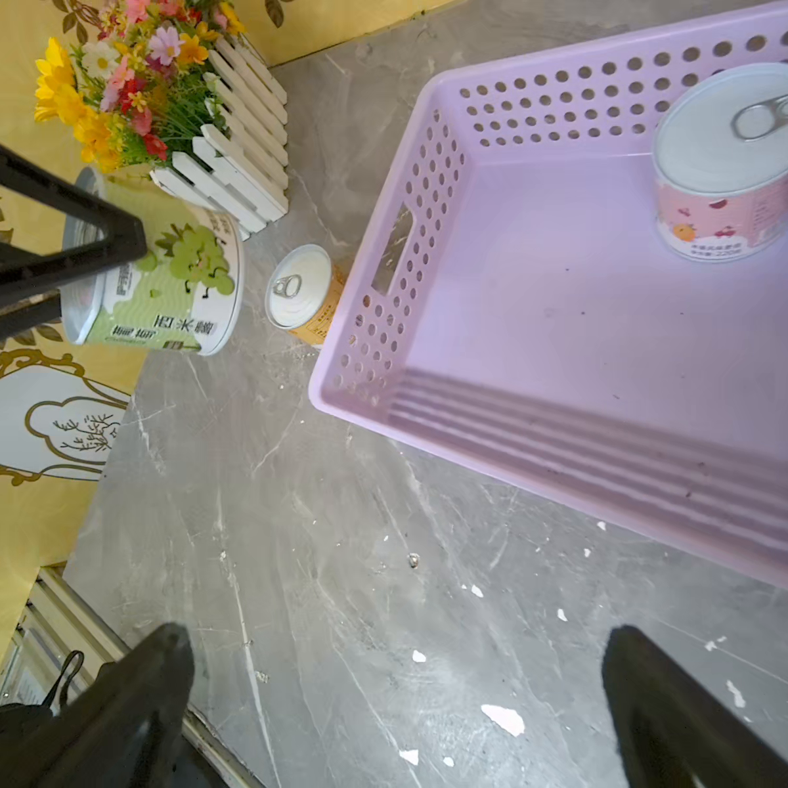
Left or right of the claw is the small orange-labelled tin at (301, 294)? Easy: left.
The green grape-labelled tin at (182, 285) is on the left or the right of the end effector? It's left for the green grape-labelled tin at (182, 285).
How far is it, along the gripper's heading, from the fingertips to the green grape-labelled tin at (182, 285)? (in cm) Estimated 14.7 centimetres.
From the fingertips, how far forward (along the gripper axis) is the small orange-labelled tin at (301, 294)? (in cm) 31.4 centimetres from the fingertips.
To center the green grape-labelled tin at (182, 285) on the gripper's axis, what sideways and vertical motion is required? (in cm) Move the gripper 9.9 centimetres to the left and 3.7 centimetres up.
